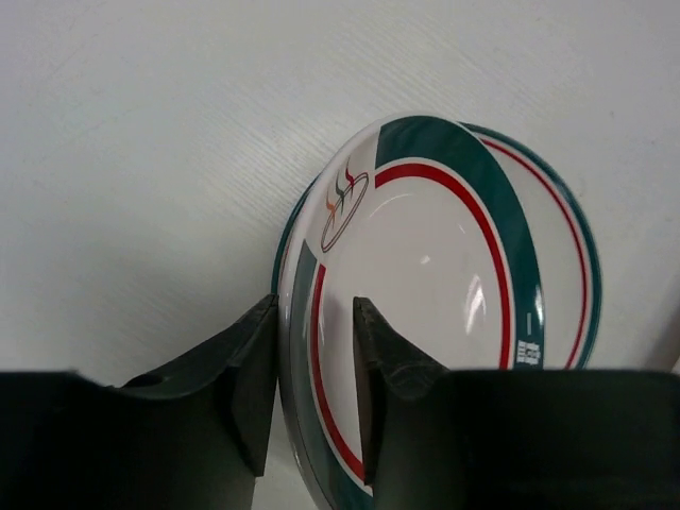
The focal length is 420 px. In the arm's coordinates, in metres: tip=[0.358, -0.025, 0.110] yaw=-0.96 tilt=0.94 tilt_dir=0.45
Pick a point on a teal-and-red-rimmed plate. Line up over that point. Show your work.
Teal-and-red-rimmed plate: at (436, 218)
Where the gripper would land: (290, 293)
Error right in the image: about 0.071 m
Error up in the image: about 0.040 m
Image right, in the arm's axes = (cos(yaw), sin(yaw)) = (cos(-0.96), sin(-0.96)) = (0.574, -0.819)
Image up, in the arm's axes = (-sin(yaw), cos(yaw)) = (0.819, 0.574)
Move = error right * image right + error up * image up = 0.071 * (0.574, -0.819) + 0.040 * (0.819, 0.574) = (0.074, -0.035) m
Goal = tip + move = (0.358, -0.025) + (0.074, -0.035) = (0.432, -0.060) m
Distance to move = sqrt(0.074^2 + (-0.035)^2) = 0.082 m
Lined up before the move (within 0.02 m)? 0.082 >= 0.02, so no
